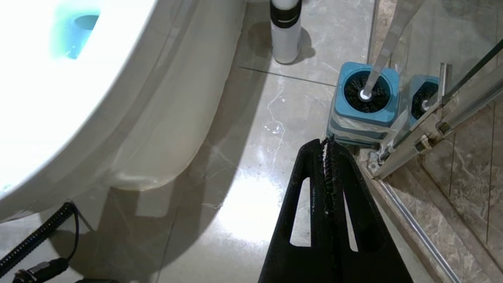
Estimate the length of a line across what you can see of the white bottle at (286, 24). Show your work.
True size ≈ 5.6 cm
Edges: (271, 24), (300, 24)
Apparent size = 300 - 271 = 29 px
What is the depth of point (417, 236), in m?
0.62
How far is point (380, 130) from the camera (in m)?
0.56
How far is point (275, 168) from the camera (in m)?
0.69
